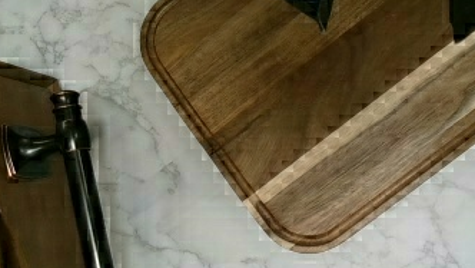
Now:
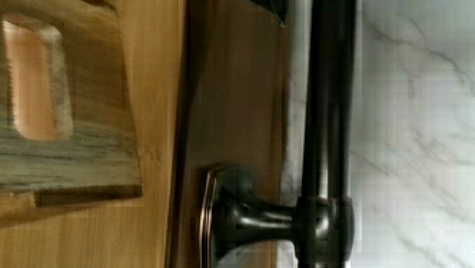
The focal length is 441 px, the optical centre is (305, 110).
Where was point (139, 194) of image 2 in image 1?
out of view
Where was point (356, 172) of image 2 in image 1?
out of view
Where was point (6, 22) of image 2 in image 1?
out of view
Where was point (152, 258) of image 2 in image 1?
out of view
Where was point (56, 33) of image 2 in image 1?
out of view
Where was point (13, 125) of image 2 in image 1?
out of view
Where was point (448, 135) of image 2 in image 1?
out of view
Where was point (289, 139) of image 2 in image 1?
out of view
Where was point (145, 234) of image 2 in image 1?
out of view
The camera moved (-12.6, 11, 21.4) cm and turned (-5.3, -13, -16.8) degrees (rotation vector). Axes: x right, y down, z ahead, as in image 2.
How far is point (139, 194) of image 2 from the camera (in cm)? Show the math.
Match in image 1: out of view, so can't triangulate
Depth by eye ≈ 16.9 cm
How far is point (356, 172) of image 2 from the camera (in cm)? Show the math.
Match in image 1: out of view, so can't triangulate
Depth by eye ≈ 27.6 cm
